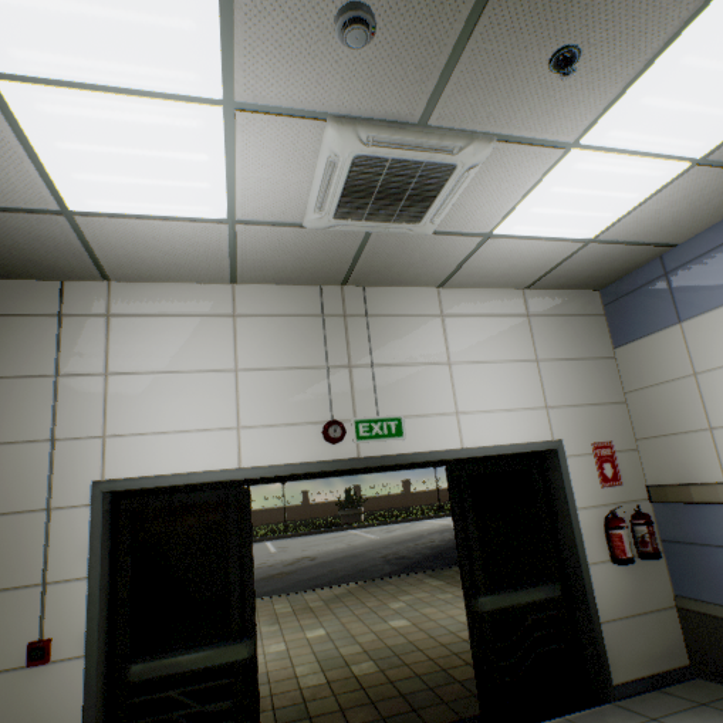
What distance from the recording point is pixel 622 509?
4461mm

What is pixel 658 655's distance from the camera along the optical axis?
412cm

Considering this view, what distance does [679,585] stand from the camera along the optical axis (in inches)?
168

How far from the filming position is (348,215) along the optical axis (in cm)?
314

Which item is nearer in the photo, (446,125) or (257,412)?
(446,125)

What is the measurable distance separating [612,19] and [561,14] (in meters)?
0.25

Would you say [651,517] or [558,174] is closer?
[558,174]

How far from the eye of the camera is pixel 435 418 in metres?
4.23

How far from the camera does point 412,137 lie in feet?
8.31

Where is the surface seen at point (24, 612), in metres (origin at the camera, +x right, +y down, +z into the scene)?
(-2.29, 1.72, 3.06)

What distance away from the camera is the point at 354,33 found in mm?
1882

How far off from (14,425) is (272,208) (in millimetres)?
2492

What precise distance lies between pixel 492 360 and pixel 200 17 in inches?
142

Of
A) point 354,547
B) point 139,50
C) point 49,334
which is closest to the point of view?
point 139,50

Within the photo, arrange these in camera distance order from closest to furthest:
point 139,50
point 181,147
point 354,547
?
point 139,50, point 181,147, point 354,547

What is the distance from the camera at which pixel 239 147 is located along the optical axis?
2.52m

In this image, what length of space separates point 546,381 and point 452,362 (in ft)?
3.43

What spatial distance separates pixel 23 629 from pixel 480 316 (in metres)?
4.50

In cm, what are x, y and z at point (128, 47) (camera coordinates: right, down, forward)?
(-97, -130, 193)

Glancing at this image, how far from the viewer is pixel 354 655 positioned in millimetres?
5533

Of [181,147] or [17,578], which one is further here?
[17,578]

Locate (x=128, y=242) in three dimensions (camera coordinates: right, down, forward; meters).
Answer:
(-1.67, -0.85, 3.29)

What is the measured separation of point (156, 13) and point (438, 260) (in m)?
2.72
